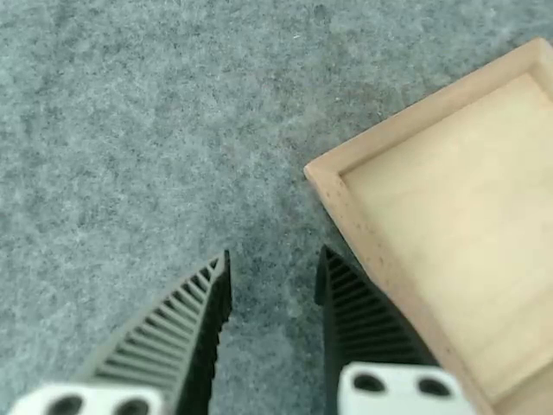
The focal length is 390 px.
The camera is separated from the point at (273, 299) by 15cm.
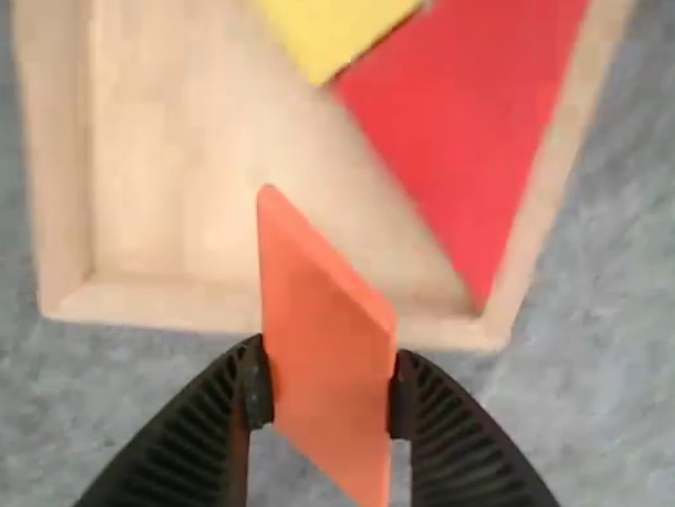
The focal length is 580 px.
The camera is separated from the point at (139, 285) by 15cm.
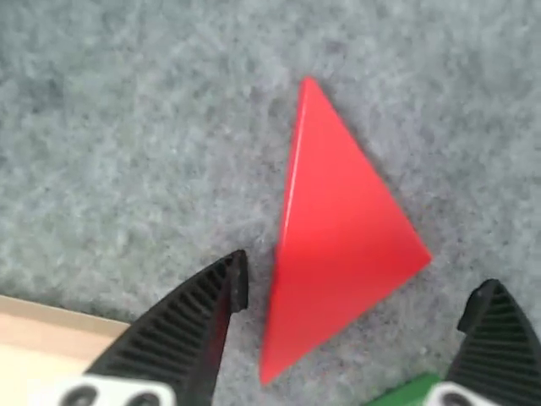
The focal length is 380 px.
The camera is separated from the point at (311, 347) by 12cm.
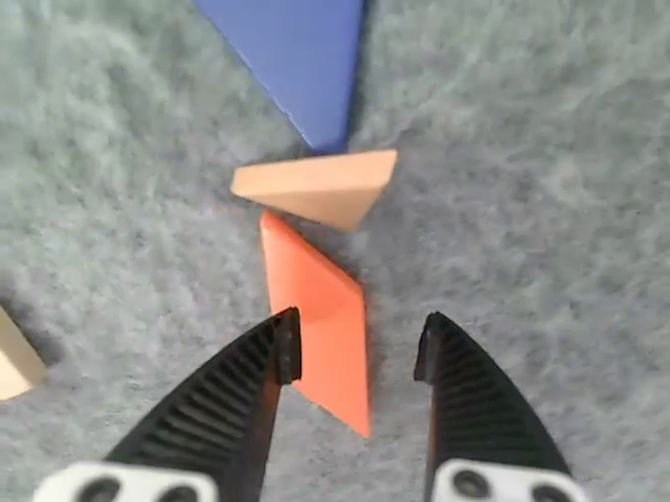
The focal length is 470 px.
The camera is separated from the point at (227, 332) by 14cm.
